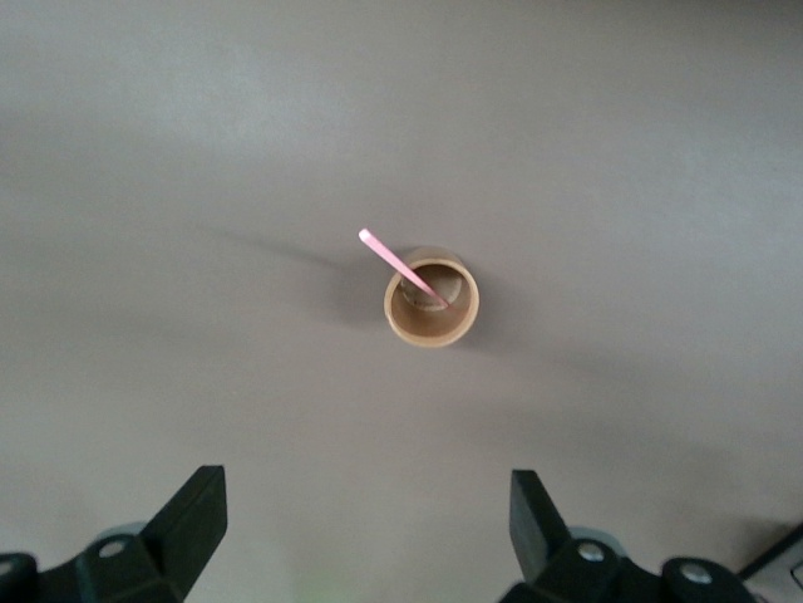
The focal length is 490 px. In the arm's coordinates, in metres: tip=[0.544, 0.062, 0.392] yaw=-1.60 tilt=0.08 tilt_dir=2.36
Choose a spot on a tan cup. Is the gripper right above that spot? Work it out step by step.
Tan cup: pixel (419, 319)
Spot straight below the gripper: (408, 302)
Error right in the image ≈ 0.012 m
Error up in the image ≈ -0.014 m
Image right, in the arm's axes = (cos(yaw), sin(yaw)) = (cos(-1.60), sin(-1.60)) = (-0.029, -1.000)
Image up, in the arm's axes = (-sin(yaw), cos(yaw)) = (1.000, -0.029)
Move = error right · image right + error up · image up = 0.012 · (-0.029, -1.000) + (-0.014) · (1.000, -0.029) = (-0.014, -0.012) m
New position = tip + move = (0.544, 0.062) + (-0.014, -0.012) = (0.530, 0.050) m
Distance to move = √((-0.014)² + (-0.012)²) = 0.018 m
Lined up (within 0.02 m)? 0.018 < 0.02, so yes
